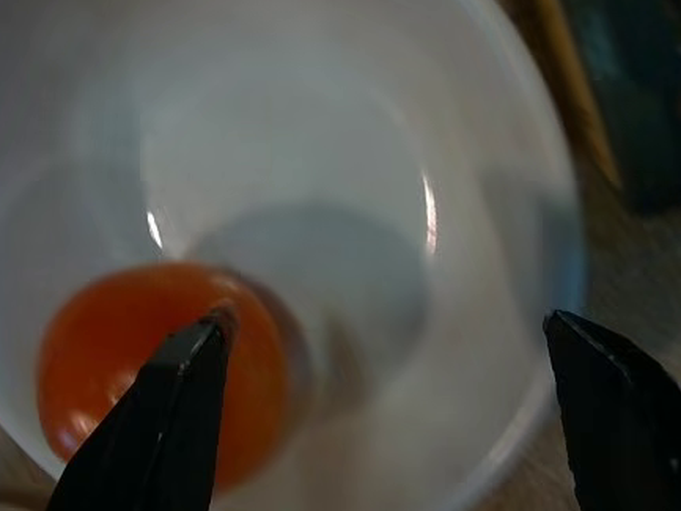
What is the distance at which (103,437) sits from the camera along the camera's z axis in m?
0.075

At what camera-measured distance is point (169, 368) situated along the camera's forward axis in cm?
8.4

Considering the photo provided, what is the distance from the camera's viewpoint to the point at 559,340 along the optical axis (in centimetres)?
10.2

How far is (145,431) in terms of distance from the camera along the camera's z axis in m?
0.075

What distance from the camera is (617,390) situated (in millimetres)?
83

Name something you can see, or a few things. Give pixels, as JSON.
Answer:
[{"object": "tomato", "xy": [118, 335]}]

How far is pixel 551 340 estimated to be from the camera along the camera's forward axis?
106 mm
